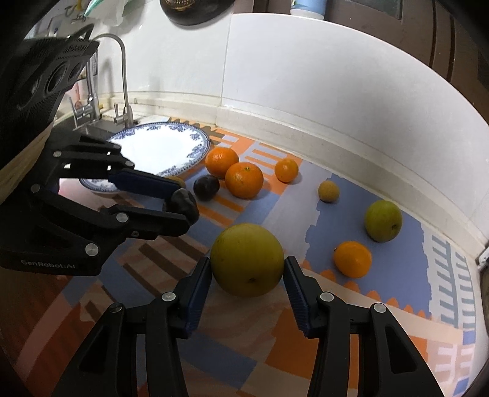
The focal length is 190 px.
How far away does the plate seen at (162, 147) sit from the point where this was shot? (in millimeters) 267 millimeters or so.
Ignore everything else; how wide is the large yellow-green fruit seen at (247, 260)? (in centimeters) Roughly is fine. Somewhere near 4 centimeters.
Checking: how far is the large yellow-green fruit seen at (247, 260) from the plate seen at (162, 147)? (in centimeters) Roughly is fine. 25 centimeters
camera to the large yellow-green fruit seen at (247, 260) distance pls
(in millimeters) The depth is 102 millimeters.
